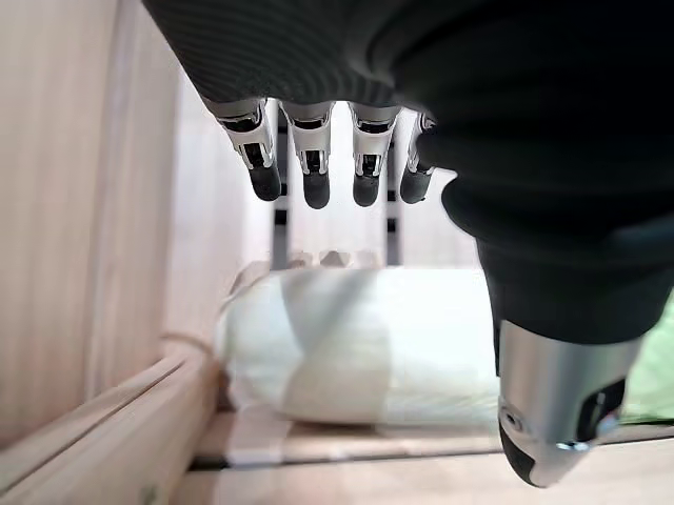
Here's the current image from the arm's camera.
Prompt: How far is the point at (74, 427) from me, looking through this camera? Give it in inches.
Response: 3.4 inches

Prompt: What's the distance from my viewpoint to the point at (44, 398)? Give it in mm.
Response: 106 millimeters

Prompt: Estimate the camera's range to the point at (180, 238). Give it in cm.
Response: 20.2 centimeters

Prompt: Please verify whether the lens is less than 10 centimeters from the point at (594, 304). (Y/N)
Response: Y

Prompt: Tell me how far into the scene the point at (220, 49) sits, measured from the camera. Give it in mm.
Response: 72 millimeters

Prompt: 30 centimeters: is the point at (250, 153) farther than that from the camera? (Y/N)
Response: N

